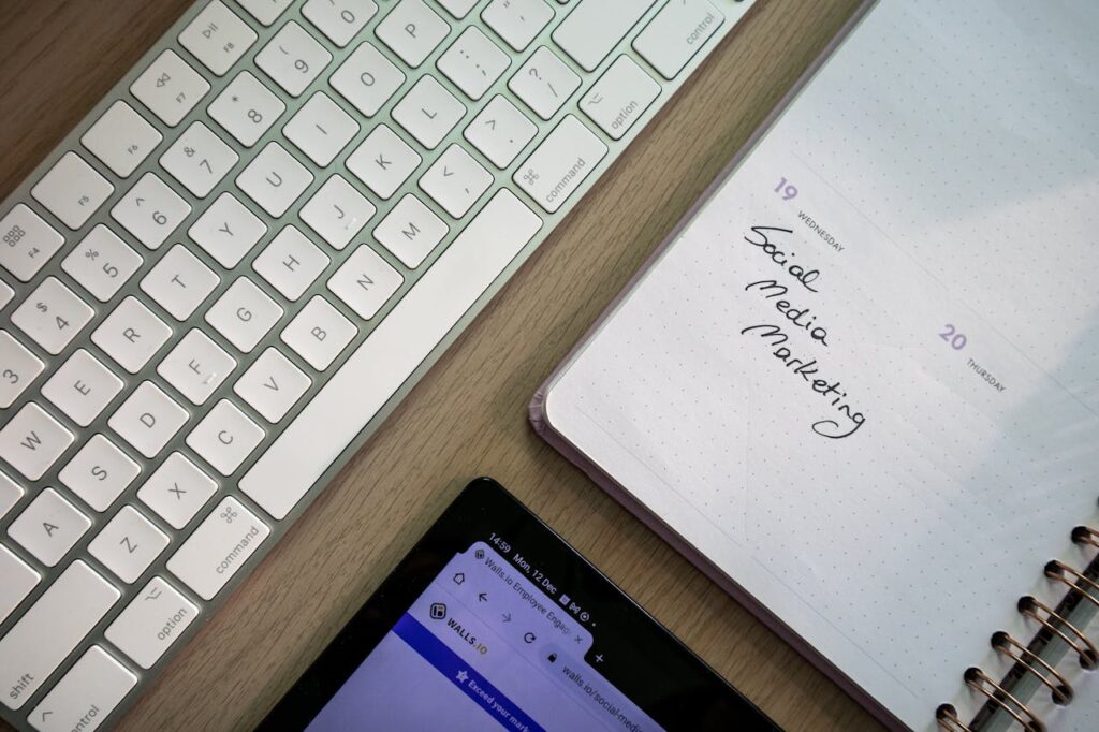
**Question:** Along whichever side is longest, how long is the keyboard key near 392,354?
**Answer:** 108 mm

